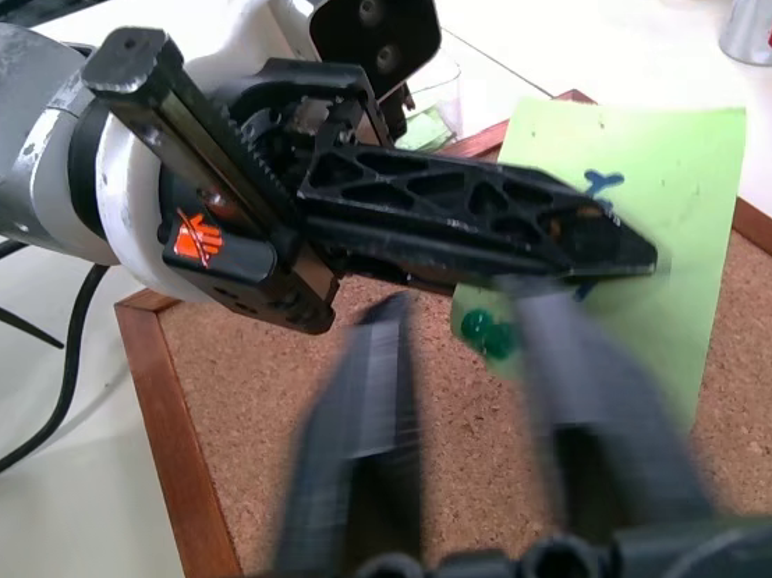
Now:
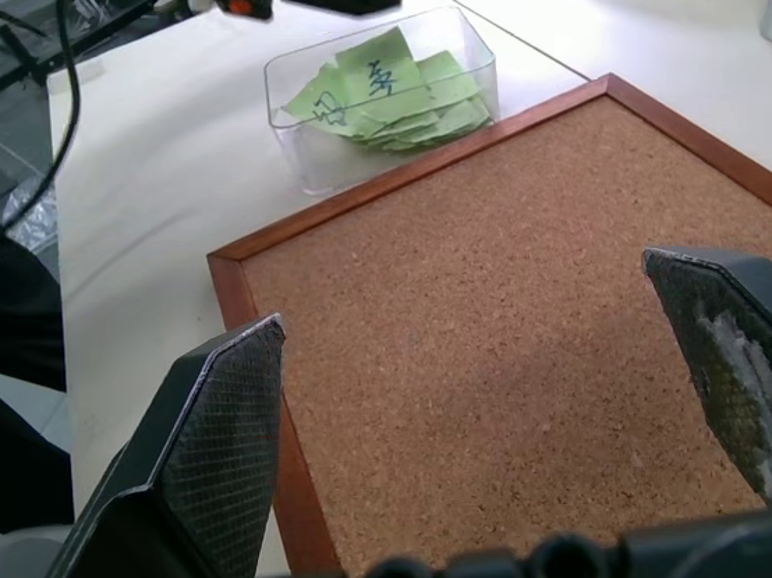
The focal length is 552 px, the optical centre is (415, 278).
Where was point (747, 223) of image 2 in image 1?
[735, 264]
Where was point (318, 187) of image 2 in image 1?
hidden
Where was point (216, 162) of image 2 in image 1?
hidden
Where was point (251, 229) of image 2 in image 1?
hidden
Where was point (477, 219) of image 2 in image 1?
hidden
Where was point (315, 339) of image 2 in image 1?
[254, 416]
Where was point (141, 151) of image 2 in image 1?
hidden
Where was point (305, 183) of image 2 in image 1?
hidden
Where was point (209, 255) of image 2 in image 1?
[117, 305]
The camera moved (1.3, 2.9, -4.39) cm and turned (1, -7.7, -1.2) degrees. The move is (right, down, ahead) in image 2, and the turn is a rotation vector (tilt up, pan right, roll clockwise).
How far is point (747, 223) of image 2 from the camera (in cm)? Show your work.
Same point in image 1: (735, 264)
Lens distortion: small
With the camera's turn undone = (735, 264) rotated by (-1, 7.7, 1.2) degrees = (843, 281)
Shift in x = 843 − 747 = 96 px
Pixels from centre = 843 − 415 = 428 px
Depth = (focal length × move right − pixels from centre × move ahead) ÷ shift = (552 × 1.3 − 428 × (-4.39)) ÷ 96 = (717.6 − (-1878.92)) ÷ 96 = 2596.52 ÷ 96 = 27.0 cm
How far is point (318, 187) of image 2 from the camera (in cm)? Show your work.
Same point in image 1: hidden, so can't triangulate
Estimated depth ≈ 35.0 cm
